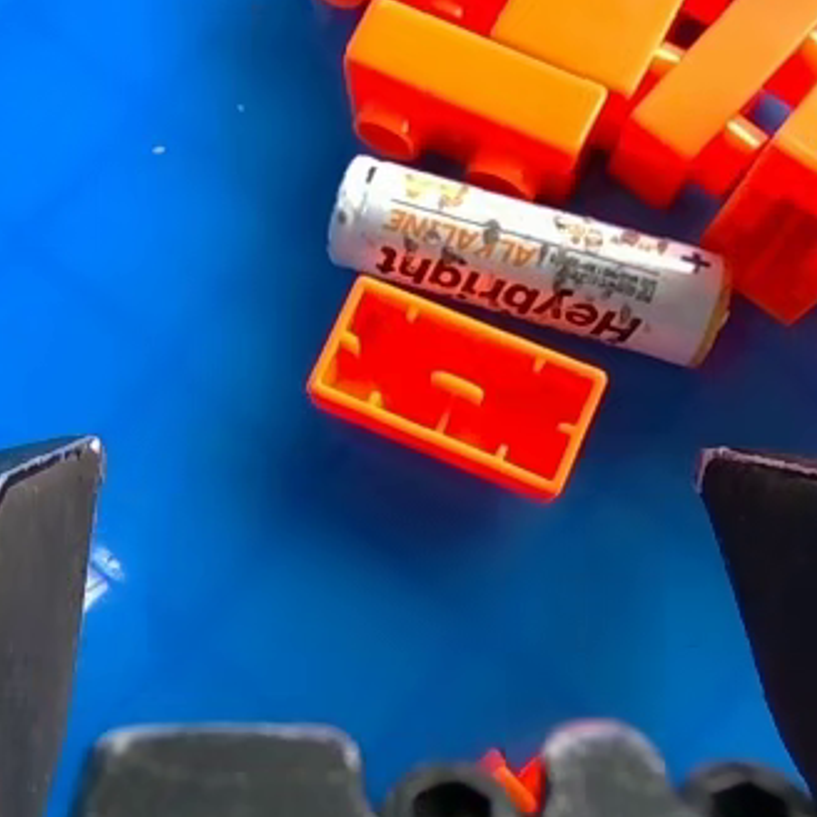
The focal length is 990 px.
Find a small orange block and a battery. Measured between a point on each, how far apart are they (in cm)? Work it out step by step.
Small orange block: at (414, 372), depth ≈ 11.6 cm
Battery: at (626, 290), depth ≈ 11.3 cm
Difference across the image ≈ 2.6 cm
Depth difference = 11.6 - 11.3 = 0.3 cm
Total distance = √(difference across the image² + depth difference²) = √(2.6² + 0.3²) = 2.6 cm
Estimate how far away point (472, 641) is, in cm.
11.9
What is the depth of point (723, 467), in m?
0.101
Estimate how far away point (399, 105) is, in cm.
12.1
